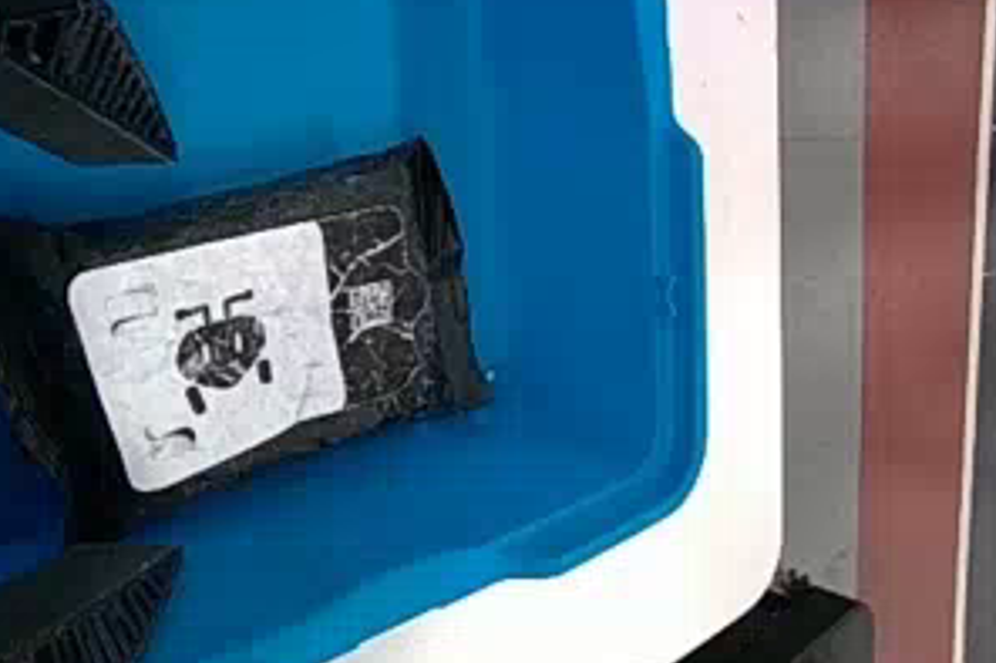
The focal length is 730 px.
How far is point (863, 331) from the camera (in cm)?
214.1
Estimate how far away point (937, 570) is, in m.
2.705
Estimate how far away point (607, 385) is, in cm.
25.2
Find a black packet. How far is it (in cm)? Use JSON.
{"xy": [217, 331], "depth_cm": 18.8}
